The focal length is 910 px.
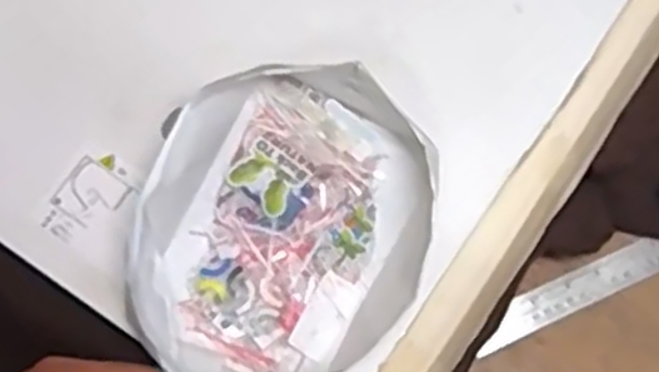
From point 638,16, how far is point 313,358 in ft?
0.979

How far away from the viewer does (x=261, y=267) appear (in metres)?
0.540

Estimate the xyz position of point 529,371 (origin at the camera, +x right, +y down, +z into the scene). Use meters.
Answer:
(0.153, 0.141, 0.690)

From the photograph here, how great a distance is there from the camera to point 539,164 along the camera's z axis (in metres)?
0.557

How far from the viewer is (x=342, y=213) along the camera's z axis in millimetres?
545

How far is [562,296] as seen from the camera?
2.305 ft

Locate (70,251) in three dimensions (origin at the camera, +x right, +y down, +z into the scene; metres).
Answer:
(-0.157, 0.039, 0.554)

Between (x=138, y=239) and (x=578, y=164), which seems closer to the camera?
(x=138, y=239)

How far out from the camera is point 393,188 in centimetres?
55.1

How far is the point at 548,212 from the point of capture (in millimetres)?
565

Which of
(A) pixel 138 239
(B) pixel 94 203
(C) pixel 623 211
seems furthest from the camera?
(C) pixel 623 211

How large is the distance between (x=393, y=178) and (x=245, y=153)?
91mm

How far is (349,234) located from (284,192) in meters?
0.046

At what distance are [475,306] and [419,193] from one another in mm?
77

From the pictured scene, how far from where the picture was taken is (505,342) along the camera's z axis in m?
0.695

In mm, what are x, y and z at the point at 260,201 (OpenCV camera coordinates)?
(-41, 9, 542)

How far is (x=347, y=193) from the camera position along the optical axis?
1.798 feet

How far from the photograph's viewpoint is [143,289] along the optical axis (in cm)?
49.8

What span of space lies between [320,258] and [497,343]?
8.50 inches

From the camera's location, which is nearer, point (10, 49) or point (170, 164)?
point (170, 164)

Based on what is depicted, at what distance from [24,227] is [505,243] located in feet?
0.965

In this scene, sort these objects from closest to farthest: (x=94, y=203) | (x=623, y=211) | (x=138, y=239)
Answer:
(x=138, y=239), (x=94, y=203), (x=623, y=211)
